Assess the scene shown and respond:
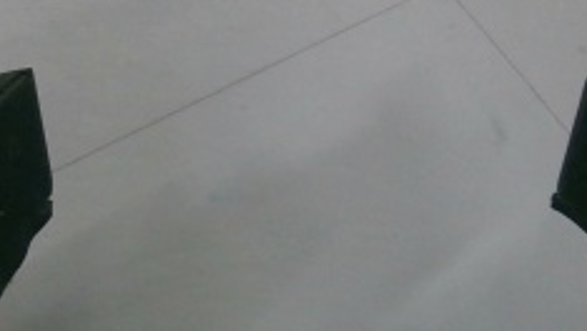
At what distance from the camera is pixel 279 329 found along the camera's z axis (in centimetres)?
12.5

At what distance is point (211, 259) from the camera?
128mm

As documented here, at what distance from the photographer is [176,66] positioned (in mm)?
144

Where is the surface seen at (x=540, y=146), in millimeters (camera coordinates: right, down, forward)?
(69, -5, 155)

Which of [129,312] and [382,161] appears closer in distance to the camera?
[129,312]

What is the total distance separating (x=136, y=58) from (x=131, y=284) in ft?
0.19

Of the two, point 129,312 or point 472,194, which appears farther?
point 472,194

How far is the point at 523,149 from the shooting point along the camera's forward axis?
15.4cm

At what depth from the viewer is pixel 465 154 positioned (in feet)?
0.49

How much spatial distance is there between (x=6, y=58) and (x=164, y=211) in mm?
58

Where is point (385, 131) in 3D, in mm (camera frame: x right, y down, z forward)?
(25, -9, 148)

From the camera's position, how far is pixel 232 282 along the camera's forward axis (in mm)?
126

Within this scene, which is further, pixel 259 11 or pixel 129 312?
pixel 259 11

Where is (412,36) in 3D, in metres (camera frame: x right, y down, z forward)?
(0.035, -0.038, 0.162)

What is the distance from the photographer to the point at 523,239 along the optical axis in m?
0.14

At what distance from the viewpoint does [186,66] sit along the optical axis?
0.474 feet

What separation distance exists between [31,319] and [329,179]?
76 mm

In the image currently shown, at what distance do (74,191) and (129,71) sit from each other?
3.5 cm

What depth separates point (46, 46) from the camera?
0.14m

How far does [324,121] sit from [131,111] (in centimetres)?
5.0

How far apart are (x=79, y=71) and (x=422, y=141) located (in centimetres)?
9.3
